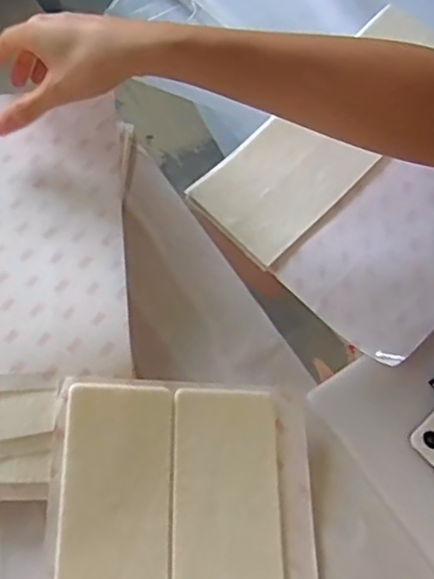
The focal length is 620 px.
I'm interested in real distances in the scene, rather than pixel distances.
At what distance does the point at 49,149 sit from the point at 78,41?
0.091m

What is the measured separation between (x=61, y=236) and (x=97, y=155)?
0.228 feet

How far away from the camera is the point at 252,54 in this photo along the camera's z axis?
0.376m

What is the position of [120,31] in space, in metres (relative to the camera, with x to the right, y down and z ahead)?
(-0.062, -0.167, 0.377)

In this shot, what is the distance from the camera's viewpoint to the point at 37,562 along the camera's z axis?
371 millimetres

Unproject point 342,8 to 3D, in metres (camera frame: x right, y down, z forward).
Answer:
(0.114, -0.258, 0.554)

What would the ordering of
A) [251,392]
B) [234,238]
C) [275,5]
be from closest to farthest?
[251,392] → [234,238] → [275,5]

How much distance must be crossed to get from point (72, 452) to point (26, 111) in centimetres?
22.6

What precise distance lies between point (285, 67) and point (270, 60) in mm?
10

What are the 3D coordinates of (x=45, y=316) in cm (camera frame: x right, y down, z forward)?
(-11.1, 1.7, 39.2)

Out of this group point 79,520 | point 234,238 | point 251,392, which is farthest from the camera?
point 234,238

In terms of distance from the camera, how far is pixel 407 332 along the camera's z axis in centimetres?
45.6

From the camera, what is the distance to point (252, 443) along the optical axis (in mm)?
402

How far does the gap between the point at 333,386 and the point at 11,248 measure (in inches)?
9.24

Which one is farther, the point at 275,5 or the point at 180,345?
the point at 275,5

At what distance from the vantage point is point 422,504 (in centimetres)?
41.1

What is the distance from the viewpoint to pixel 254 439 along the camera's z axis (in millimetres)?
403

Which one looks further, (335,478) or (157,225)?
(157,225)

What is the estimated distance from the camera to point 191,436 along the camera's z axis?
39.5cm

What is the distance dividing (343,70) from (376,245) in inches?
5.62

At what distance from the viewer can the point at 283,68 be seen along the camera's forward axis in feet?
1.252

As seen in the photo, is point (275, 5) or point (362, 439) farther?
point (275, 5)

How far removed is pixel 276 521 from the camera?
395 millimetres
